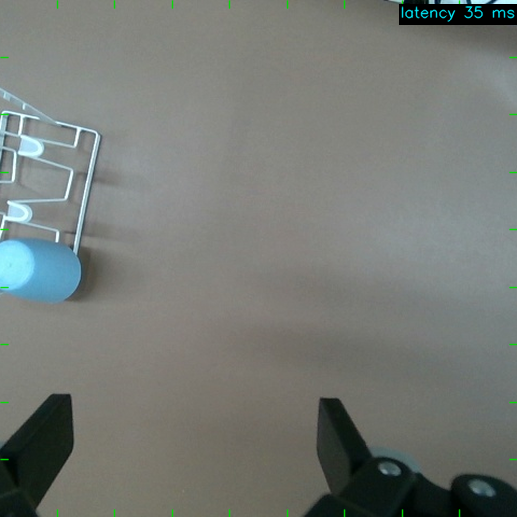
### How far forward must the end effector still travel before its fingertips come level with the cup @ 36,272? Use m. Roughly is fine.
0.27 m

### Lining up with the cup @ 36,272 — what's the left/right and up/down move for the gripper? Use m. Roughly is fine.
left by 0.18 m and up by 0.03 m

